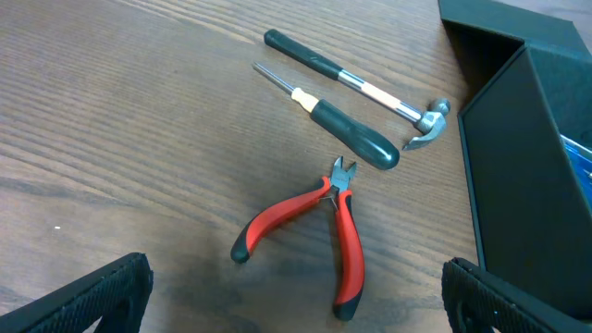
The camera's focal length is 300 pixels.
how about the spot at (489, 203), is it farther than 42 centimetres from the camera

No.

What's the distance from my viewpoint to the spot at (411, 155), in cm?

24.6 centimetres.

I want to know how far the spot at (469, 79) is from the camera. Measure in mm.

312 millimetres.

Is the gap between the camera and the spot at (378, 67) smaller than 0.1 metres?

No.

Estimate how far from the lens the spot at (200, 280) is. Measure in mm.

172 millimetres.

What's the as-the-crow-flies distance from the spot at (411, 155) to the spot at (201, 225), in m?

0.170 metres.

